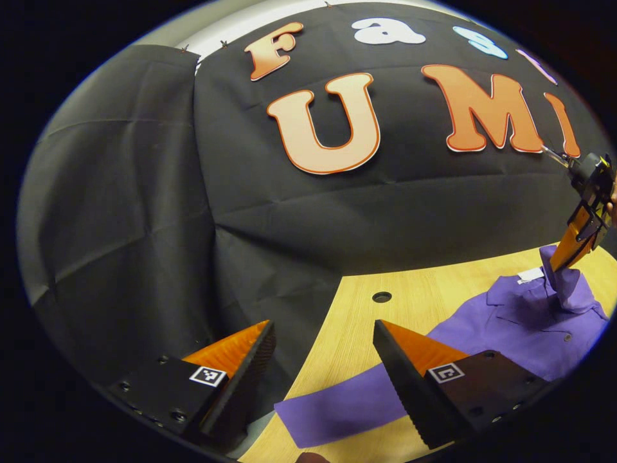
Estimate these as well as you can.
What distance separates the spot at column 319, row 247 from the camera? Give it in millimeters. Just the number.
699
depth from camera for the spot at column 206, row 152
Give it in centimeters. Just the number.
67.9
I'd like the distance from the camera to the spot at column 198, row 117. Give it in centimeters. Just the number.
62.8
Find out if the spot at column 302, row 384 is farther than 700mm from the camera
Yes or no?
No
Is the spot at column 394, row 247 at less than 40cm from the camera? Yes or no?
No
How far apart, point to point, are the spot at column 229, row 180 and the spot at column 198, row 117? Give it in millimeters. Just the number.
361
